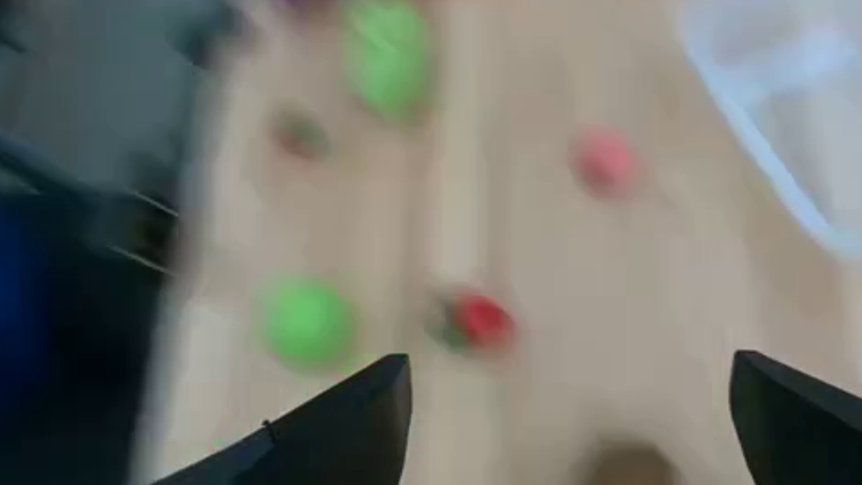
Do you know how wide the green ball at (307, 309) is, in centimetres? 5 cm
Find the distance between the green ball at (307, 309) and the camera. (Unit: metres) 0.33 m
